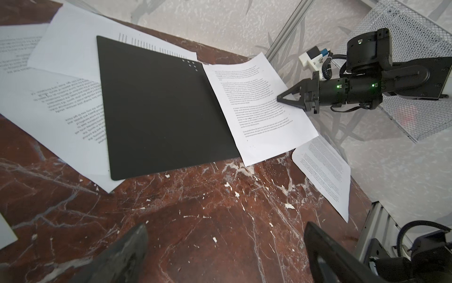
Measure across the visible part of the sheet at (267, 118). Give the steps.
True size ≈ 29.6 cm
Edge pixels: (244, 62), (282, 153)
Size in the image = √((282 - 244)² + (153 - 62)²) = 99 px
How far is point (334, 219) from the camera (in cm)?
39.1
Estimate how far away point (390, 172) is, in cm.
54.1
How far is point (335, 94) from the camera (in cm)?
35.4
